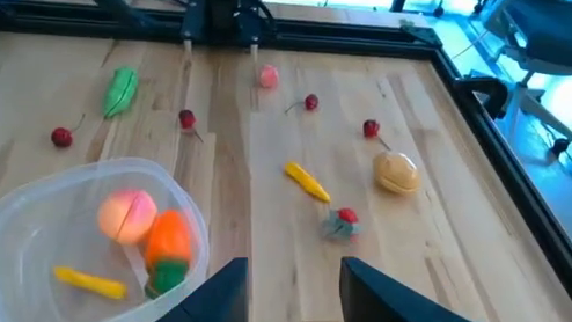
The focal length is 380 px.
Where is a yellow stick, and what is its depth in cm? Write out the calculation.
Position in the image: (111, 288)
Edge pixels: (53, 272), (126, 293)
Span in the image = √((126 − 53)² + (293 − 272)²) = 76 px
True span ≈ 6.9 cm
Distance from the camera = focal length × true span ÷ span in the image = 380 × 6.9 ÷ 76 = 34.5 cm
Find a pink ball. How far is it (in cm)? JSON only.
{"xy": [269, 73], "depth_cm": 54.6}
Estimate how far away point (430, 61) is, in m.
0.65
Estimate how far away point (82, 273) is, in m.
0.33
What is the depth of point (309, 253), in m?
0.38
